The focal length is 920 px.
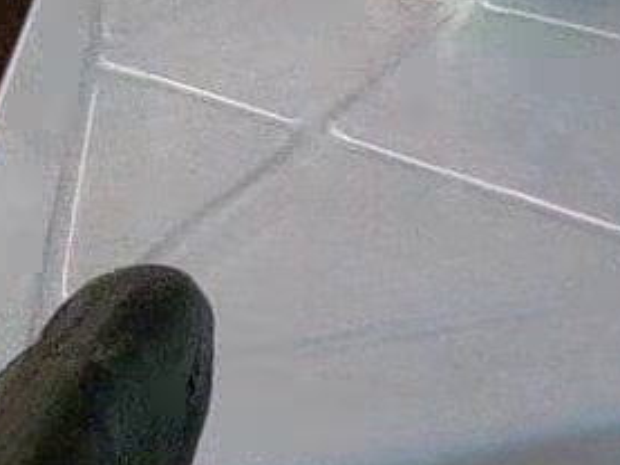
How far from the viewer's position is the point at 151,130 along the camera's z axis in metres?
0.278

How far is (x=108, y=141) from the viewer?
27.6cm

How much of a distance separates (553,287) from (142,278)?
11.8 centimetres

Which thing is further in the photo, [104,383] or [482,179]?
[482,179]

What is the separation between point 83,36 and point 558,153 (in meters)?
0.191

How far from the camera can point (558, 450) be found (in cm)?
15.8

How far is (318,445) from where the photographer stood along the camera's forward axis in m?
0.163

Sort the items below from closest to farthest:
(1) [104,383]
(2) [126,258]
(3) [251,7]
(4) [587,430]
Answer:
(1) [104,383], (4) [587,430], (2) [126,258], (3) [251,7]

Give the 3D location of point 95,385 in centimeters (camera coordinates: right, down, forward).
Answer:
(-1.7, 1.3, 7.8)

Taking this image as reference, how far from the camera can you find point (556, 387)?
0.550ft

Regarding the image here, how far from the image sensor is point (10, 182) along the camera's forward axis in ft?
0.860

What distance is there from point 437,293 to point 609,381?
0.144 ft

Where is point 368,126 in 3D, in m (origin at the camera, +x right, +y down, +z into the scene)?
(0.017, -0.030, 0.265)

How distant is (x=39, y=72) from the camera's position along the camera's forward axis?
1.070 ft

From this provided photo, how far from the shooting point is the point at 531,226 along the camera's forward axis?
0.213 meters

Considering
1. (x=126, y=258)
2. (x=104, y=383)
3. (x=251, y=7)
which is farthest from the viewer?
(x=251, y=7)

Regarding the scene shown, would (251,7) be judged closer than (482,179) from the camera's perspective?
No

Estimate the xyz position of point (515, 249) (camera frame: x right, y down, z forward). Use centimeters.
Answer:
(4.7, 0.4, 20.7)

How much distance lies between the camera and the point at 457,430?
0.531 feet

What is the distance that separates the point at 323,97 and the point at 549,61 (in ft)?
0.244

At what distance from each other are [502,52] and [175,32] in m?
0.120

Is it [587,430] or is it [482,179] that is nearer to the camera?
[587,430]

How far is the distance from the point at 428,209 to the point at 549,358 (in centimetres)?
6.1
